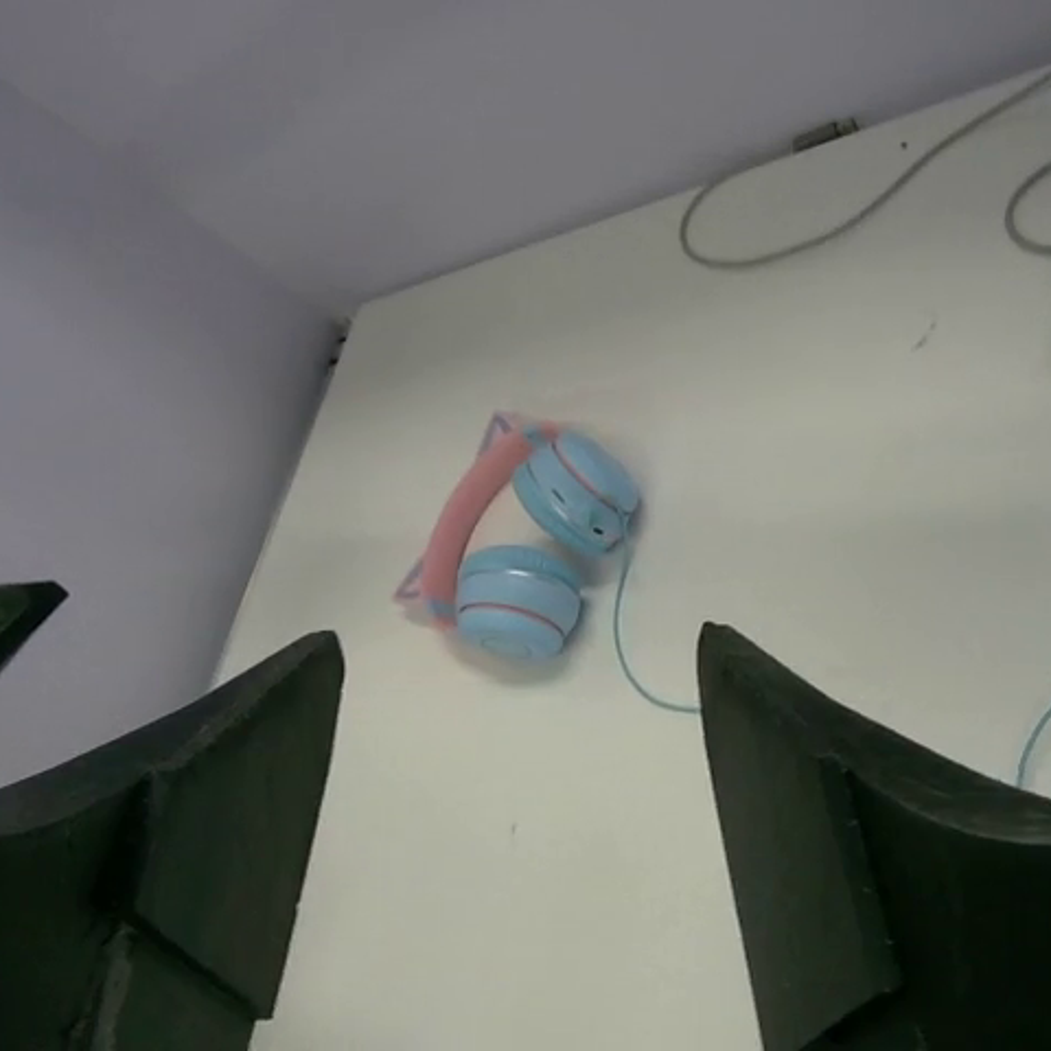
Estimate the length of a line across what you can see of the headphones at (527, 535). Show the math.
True size: about 14.6 cm
Opposite edges: (467, 641), (583, 437)
Size in the image = sqrt((583 - 467)^2 + (641 - 437)^2) = 235 px
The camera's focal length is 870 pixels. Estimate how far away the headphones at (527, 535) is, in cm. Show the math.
Depth = focal length * true size / size in the image = 870 * 14.6 / 235 = 54.1 cm
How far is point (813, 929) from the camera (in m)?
0.086
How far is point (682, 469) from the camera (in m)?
0.570
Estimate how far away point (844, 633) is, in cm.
45.0
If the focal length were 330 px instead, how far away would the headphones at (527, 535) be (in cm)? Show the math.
Depth = focal length * true size / size in the image = 330 * 14.6 / 235 = 20.5 cm
